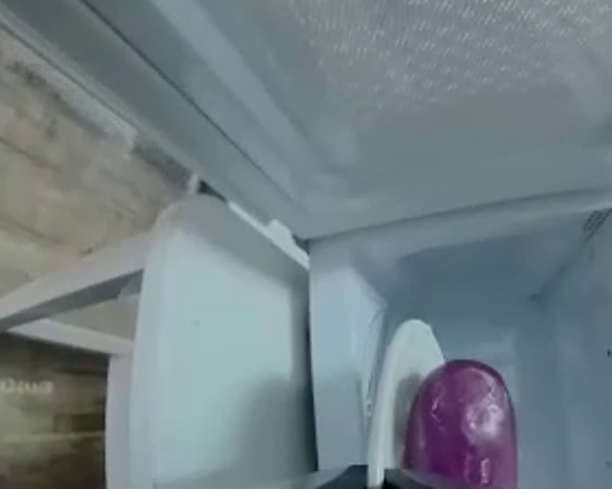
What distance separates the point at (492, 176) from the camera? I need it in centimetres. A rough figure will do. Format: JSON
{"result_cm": 15}

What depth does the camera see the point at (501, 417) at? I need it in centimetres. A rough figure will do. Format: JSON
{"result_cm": 10}

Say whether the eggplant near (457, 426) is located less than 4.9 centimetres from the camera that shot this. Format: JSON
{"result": false}

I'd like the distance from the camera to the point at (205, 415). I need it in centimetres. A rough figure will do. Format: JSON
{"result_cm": 12}

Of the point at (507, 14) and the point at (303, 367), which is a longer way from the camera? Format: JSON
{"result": "point at (303, 367)"}

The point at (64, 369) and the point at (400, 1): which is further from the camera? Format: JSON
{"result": "point at (64, 369)"}

